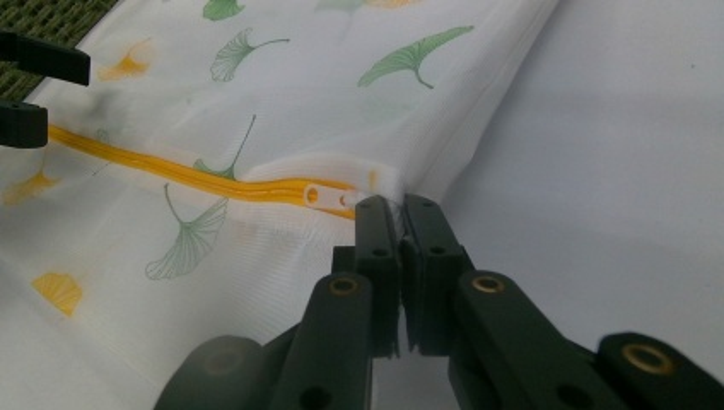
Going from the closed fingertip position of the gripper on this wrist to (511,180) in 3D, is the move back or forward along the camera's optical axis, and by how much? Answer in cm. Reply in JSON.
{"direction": "forward", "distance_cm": 3.6}

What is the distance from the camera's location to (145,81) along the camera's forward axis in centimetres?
29.1

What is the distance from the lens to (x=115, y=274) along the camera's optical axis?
0.660 ft

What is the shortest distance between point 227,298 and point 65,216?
161mm

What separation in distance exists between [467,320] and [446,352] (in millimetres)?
19

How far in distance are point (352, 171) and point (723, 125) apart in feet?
0.438

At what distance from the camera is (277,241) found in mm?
168

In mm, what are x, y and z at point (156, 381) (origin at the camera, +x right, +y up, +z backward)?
(-90, -78, -161)

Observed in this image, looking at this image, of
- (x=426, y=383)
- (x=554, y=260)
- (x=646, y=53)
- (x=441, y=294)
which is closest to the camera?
(x=441, y=294)

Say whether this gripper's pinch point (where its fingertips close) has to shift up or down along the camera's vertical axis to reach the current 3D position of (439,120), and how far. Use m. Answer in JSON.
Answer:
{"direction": "up", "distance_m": 0.040}

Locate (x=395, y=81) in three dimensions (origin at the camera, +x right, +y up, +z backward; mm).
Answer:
(18, 65, -196)

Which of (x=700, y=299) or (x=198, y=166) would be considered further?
(x=198, y=166)

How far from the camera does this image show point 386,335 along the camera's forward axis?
80 mm

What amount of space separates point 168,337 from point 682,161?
22.0cm

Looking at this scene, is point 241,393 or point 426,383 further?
point 426,383

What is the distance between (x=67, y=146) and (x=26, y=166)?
1.57 inches

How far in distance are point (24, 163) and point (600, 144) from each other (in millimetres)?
390

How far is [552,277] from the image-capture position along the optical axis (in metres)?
0.127

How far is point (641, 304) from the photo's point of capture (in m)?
0.115

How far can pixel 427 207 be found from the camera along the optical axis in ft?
0.326

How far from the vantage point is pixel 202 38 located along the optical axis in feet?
0.959

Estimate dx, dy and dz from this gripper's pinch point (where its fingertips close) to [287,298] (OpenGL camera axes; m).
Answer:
(-0.038, -0.031, -0.037)

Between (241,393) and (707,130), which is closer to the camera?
(241,393)

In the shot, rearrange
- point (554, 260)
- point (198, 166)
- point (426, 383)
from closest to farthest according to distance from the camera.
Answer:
point (426, 383) < point (554, 260) < point (198, 166)

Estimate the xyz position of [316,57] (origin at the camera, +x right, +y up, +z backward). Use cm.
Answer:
(-2.8, 9.1, -23.0)

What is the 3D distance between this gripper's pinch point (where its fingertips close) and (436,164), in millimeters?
43

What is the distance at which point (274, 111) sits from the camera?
0.217 meters
